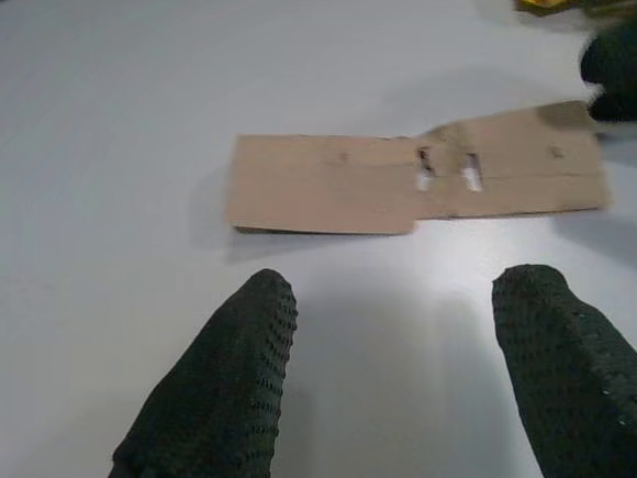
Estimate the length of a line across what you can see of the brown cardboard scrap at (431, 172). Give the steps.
Actual size: about 17.0 cm
Opposite edges: (229, 193), (599, 155)
Size in the image = sqrt((599 - 229)^2 + (193 - 155)^2) = 372 px
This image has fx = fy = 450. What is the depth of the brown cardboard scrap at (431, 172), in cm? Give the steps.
Depth = focal length * actual size / size in the image = 450 * 17.0 / 372 = 20.6 cm
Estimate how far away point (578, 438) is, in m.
0.065
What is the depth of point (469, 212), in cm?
19.4
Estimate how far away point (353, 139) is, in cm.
23.1
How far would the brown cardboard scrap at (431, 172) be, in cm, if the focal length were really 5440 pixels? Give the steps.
Depth = focal length * actual size / size in the image = 5440 * 17.0 / 372 = 248.6 cm
